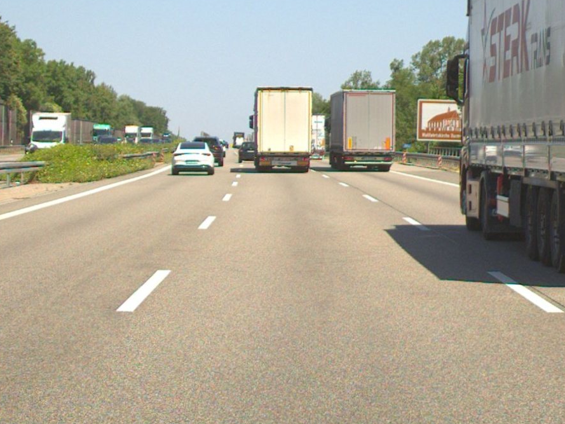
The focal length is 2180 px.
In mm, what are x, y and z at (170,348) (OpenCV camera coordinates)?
(-802, 967, 15626)

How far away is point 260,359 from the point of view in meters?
15.0

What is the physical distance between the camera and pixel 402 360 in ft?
49.1

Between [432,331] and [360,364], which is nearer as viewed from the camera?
[360,364]

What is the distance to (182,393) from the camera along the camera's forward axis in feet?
42.5

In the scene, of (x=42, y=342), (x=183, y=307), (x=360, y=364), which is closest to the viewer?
(x=360, y=364)

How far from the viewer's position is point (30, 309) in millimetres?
19310

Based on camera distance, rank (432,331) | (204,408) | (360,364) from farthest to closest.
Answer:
1. (432,331)
2. (360,364)
3. (204,408)

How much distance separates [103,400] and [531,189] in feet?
60.5

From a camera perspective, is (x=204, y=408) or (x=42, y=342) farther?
(x=42, y=342)

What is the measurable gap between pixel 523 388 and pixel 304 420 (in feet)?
6.93

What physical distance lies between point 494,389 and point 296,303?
6.86 m

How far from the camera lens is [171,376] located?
45.9 ft

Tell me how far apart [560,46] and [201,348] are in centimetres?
1085

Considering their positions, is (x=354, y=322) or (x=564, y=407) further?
(x=354, y=322)

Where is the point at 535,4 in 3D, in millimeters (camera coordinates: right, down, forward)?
(3312, -2704, 28381)

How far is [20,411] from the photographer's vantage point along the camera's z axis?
39.3 feet

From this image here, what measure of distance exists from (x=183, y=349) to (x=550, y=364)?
106 inches

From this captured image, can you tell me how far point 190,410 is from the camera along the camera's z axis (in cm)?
1217

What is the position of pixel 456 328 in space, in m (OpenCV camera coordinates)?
(1.39, 0.93, 17.40)

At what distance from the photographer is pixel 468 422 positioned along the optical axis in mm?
11741

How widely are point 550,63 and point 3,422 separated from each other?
16.0m

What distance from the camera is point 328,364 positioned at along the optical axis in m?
14.7
